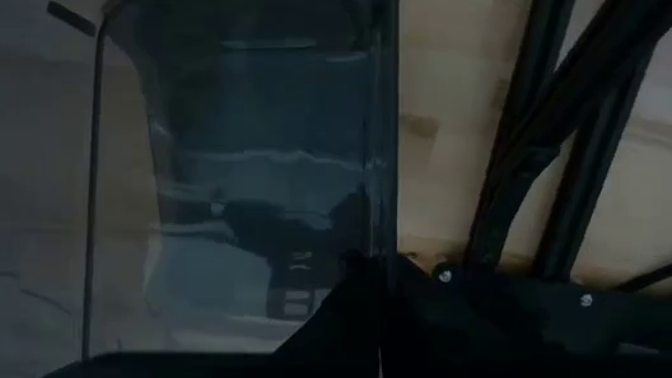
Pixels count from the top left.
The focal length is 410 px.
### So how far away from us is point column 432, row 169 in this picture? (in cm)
30.5

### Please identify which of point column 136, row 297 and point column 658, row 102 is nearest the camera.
point column 658, row 102

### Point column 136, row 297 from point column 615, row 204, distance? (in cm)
39.0

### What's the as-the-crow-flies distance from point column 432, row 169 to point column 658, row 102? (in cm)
15.6

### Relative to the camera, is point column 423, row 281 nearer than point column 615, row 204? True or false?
True

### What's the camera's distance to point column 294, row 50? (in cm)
29.1

